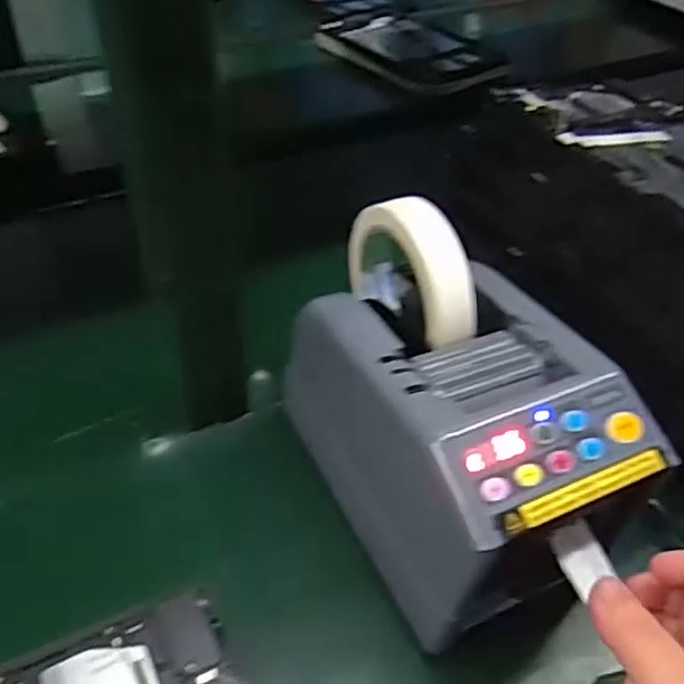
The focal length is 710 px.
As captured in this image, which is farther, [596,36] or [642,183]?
[596,36]

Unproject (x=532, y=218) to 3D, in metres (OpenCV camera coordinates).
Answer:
(0.125, -0.081, 0.465)

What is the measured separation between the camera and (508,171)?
1.561 ft

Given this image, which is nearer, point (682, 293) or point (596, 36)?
point (682, 293)

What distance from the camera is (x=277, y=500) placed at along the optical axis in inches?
17.13

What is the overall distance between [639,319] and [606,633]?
20.3 centimetres

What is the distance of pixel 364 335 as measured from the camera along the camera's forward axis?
1.138ft

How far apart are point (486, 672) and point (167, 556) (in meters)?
0.203

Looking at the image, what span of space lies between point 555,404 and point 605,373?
35mm

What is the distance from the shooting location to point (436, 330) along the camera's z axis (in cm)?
35.2

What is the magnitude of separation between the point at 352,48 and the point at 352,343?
2.671 ft

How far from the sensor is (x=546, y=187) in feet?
1.475

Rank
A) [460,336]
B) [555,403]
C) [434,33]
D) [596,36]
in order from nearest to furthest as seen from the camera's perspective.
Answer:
[555,403] → [460,336] → [434,33] → [596,36]

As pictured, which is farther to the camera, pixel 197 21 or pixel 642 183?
pixel 642 183

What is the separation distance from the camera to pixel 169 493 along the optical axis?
0.447 meters

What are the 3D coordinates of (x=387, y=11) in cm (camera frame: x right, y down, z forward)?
(7.2, -51.3, 112.4)

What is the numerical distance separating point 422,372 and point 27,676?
21.5 cm

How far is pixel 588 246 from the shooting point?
0.425 meters

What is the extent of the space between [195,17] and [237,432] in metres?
0.246

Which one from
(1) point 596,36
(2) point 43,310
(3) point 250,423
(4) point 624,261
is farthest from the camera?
(1) point 596,36

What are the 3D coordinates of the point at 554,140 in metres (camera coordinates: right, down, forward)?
(0.131, -0.123, 0.435)

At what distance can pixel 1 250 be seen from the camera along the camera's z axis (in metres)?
0.806

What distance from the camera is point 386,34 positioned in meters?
1.051
